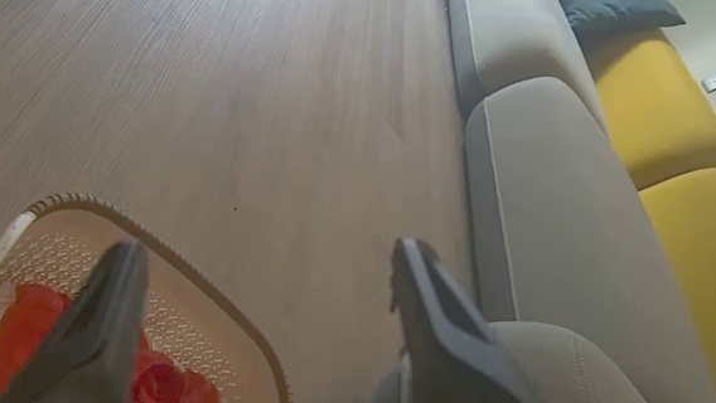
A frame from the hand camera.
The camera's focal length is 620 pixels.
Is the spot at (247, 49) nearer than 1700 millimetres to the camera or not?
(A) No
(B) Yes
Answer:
B
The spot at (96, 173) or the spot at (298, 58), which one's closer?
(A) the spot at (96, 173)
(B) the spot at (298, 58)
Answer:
A
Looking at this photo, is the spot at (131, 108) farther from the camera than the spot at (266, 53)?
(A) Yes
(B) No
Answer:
B
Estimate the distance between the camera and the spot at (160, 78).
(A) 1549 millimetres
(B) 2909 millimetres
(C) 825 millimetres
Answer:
C
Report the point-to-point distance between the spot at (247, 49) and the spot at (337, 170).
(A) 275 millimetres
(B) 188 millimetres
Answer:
A
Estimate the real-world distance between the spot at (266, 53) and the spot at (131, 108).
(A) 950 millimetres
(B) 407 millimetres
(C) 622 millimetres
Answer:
B
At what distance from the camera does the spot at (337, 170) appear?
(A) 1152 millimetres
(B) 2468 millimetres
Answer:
A
